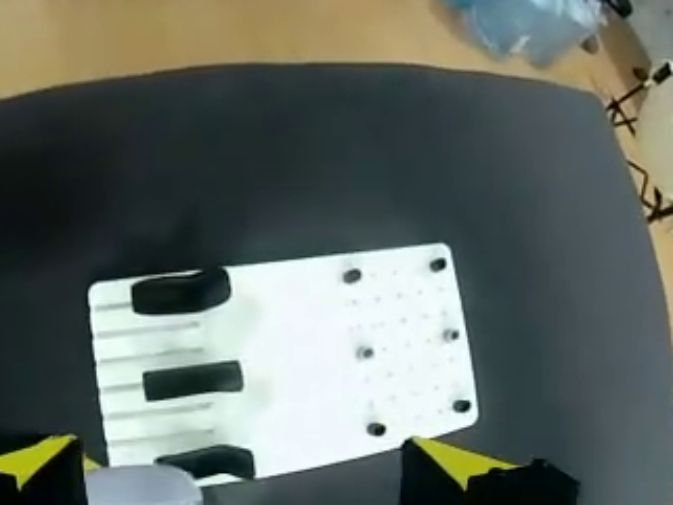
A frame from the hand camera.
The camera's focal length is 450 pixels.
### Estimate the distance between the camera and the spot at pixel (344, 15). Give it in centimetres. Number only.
144.8

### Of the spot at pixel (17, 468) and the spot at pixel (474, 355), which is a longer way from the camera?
spot at pixel (474, 355)

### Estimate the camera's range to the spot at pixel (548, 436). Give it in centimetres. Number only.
38.1

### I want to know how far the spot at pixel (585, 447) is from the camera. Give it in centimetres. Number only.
39.3

